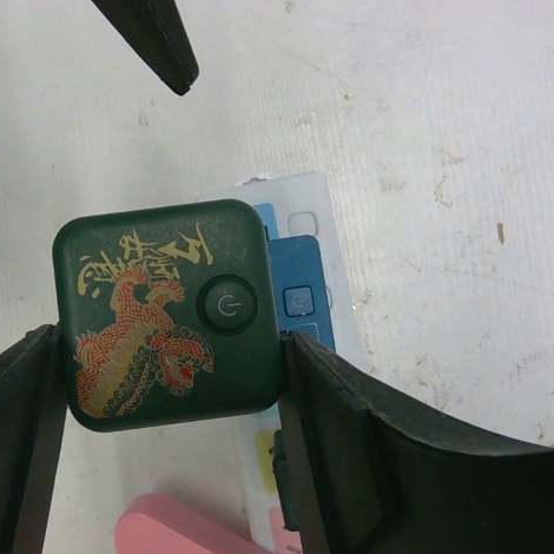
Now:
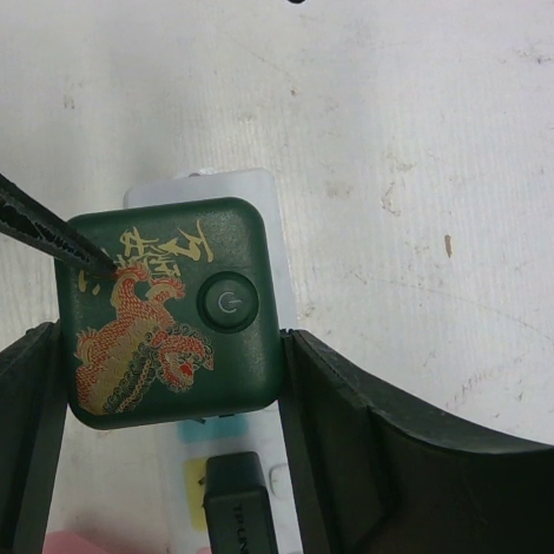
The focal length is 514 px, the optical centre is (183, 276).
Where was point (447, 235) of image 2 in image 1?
[499, 222]
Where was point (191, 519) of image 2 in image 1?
[263, 483]
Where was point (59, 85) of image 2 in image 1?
[133, 105]
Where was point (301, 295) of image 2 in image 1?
[358, 284]
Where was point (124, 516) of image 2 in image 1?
[204, 481]
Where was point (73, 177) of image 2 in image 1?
[149, 186]
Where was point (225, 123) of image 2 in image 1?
[283, 129]
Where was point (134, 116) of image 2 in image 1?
[201, 128]
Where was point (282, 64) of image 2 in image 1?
[335, 71]
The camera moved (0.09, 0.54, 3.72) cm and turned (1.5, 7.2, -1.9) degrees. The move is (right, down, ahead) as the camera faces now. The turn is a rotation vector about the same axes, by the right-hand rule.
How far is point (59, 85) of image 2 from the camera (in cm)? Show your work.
Same point in image 1: (133, 105)
Lens distortion: small
Corrected for the turn = (133, 105) rotated by (-1.5, -7.2, 1.9) degrees = (73, 114)
Parallax in y = 114 - 85 = 29 px
Pixels from centre = 114 - 276 = -162 px
Depth = (focal length × move down - pixels from centre × move ahead) / parallax = (514 × 0.54 - (-162) × 3.72) / 29 = (277.56 - (-602.64)) / 29 = 880.2 / 29 = 30.4 cm
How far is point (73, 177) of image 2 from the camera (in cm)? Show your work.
Same point in image 1: (149, 186)
Lens distortion: small
Corrected for the turn = (149, 186) rotated by (-1.5, -7.2, 1.9) degrees = (86, 196)
Parallax in y = 196 - 177 = 19 px
Pixels from centre = 196 - 276 = -80 px
Depth = (focal length × move down - pixels from centre × move ahead) / parallax = (514 × 0.54 - (-80) × 3.72) / 19 = (277.56 - (-297.6)) / 19 = 575.16 / 19 = 30.3 cm
